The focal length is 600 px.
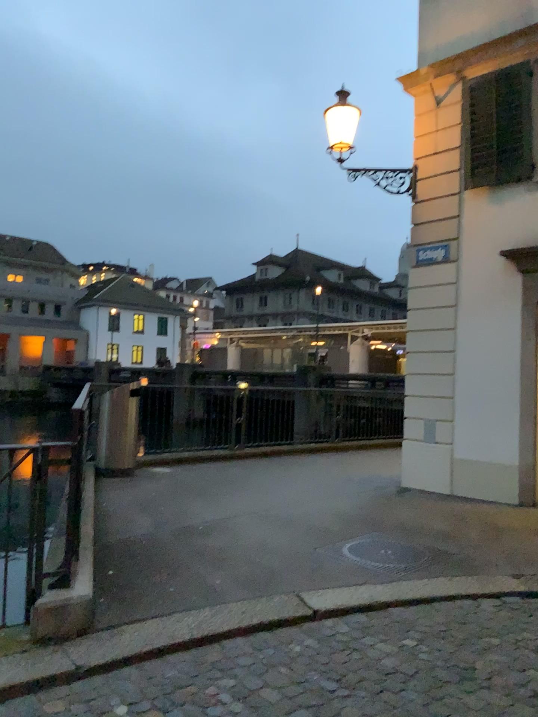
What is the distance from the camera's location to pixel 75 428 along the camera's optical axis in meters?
3.37

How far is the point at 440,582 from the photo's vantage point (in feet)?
13.2

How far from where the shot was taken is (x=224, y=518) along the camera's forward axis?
4895 millimetres

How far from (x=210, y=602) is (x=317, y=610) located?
0.63 meters

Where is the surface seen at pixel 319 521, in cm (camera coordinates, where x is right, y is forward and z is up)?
(43, 496, -142)

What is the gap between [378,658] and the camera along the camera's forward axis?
293cm

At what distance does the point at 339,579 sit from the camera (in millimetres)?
4156

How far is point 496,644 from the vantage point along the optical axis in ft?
10.3

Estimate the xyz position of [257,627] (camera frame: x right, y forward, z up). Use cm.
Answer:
(-6, 340, -158)

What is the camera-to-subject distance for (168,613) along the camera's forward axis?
10.9 feet

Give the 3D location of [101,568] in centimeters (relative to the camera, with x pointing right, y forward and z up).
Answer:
(-113, 403, -148)

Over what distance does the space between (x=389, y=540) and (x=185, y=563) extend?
5.27 ft

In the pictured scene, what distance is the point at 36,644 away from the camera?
3.09 m

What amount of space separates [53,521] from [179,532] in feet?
4.82

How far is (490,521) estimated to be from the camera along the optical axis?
4926 millimetres
